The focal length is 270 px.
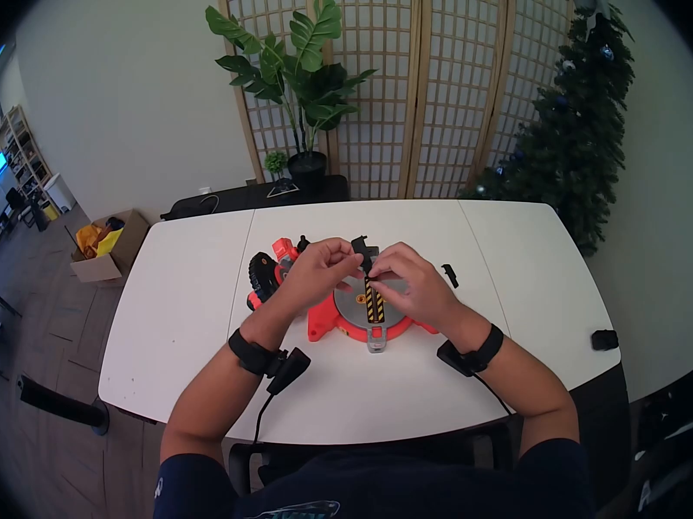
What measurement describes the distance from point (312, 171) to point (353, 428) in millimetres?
1067

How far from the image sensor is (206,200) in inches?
50.81

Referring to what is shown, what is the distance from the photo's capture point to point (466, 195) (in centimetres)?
122.3

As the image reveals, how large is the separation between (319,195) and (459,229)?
747mm

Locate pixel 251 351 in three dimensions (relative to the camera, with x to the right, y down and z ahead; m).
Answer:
(-0.112, 0.108, 0.287)

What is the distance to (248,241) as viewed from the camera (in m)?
0.658

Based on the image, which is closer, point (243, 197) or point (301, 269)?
point (301, 269)

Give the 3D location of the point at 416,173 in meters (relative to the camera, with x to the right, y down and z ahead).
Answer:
(0.373, -0.458, 1.333)

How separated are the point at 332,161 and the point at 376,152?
0.228 meters

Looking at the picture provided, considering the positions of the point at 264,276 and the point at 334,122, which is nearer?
the point at 264,276

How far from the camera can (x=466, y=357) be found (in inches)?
12.98

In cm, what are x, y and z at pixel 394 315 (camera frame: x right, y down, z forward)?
(8.9, 10.3, 47.9)

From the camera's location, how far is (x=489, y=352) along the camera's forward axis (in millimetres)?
304

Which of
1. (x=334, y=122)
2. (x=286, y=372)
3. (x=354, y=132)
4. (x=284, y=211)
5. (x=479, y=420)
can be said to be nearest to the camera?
(x=286, y=372)

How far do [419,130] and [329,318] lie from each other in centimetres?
104.3

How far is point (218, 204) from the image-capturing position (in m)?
1.229

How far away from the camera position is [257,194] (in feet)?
4.154

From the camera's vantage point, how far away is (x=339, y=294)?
0.504m

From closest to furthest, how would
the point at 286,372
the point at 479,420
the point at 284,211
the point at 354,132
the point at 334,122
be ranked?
the point at 286,372, the point at 479,420, the point at 284,211, the point at 334,122, the point at 354,132

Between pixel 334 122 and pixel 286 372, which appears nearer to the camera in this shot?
pixel 286 372

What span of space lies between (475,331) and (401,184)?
1188mm

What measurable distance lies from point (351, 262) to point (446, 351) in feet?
0.657

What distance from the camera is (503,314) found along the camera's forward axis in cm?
50.7
